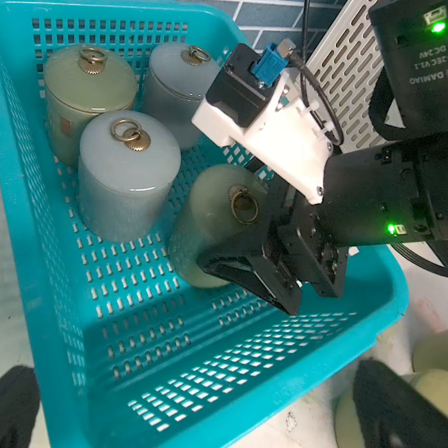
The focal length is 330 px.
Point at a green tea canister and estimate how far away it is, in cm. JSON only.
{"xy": [201, 216], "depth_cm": 25.3}
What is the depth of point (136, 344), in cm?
27.7
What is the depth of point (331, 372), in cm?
20.7
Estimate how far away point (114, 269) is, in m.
0.305
